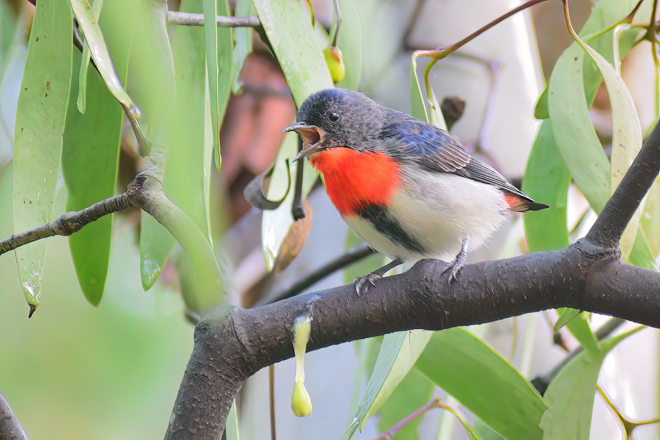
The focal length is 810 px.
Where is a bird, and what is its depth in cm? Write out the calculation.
Location: (403, 181)
Edge pixels: (296, 114), (488, 237)
Size in the image = √((488 − 296)² + (237 − 114)²) = 228 px
Actual size ≈ 8.1 cm
Distance from the camera = focal length × actual size / size in the image = 810 × 8.1 / 228 = 28.8 cm
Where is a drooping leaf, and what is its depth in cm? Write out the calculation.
Location: (620, 135)
Edge pixels: (576, 36), (630, 253)
Size in the image = √((630 − 576)² + (253 − 36)²) = 224 px
Actual size ≈ 7.0 cm
Distance from the camera = focal length × actual size / size in the image = 810 × 7.0 / 224 = 25.3 cm
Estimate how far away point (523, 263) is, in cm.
22.4
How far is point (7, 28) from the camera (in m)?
0.352
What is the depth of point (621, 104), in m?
0.254
